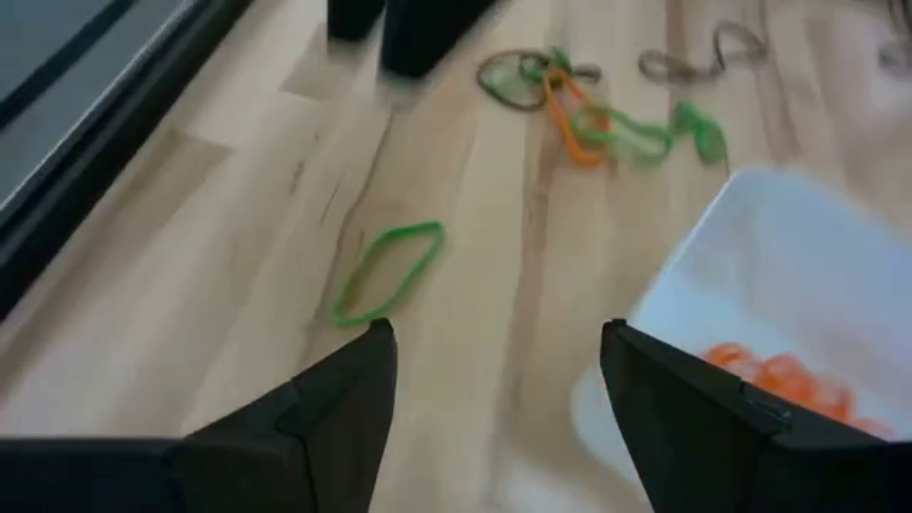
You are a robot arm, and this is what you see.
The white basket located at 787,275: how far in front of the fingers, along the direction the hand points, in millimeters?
That'd be 103 millimeters.
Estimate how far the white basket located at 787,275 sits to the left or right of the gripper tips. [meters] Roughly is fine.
Just about 0.14 meters to the right.
